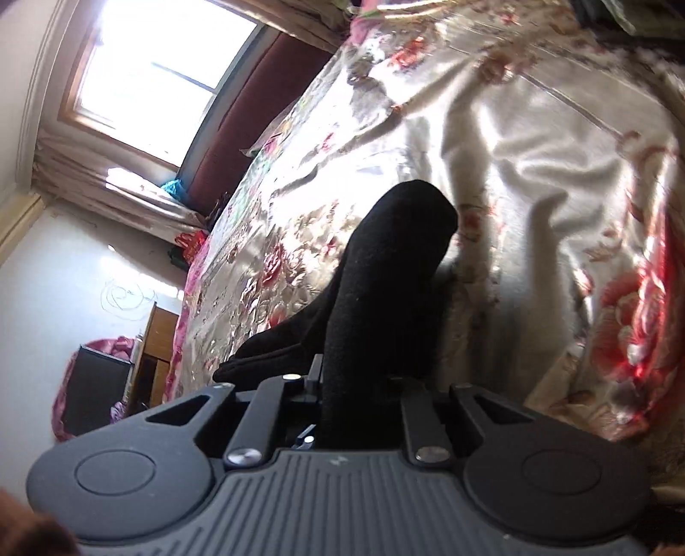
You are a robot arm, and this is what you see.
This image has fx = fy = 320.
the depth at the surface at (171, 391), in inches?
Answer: Its depth is about 38.7 in.
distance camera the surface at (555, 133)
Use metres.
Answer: 0.165 m from the camera.
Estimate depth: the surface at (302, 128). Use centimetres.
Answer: 76.7 cm from the camera.
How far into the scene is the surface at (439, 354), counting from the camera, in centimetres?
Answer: The camera is 19.6 cm from the surface at (439, 354).
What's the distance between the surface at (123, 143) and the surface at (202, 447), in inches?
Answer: Around 112.1 in, point to point.
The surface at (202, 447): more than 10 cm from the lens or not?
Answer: no
